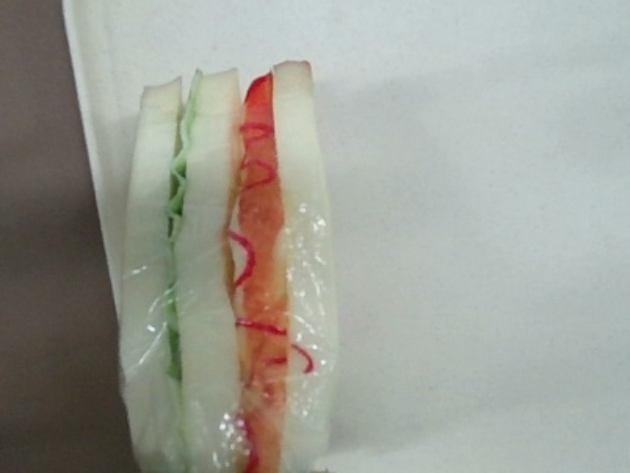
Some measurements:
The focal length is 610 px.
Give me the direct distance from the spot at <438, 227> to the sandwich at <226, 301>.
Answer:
14.0 centimetres or so.
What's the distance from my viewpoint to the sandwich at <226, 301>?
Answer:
Looks like 11.9 centimetres.
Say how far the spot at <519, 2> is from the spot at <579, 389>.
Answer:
They're about 16.2 centimetres apart.
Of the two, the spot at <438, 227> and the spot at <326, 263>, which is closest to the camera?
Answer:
The spot at <326, 263> is in front.
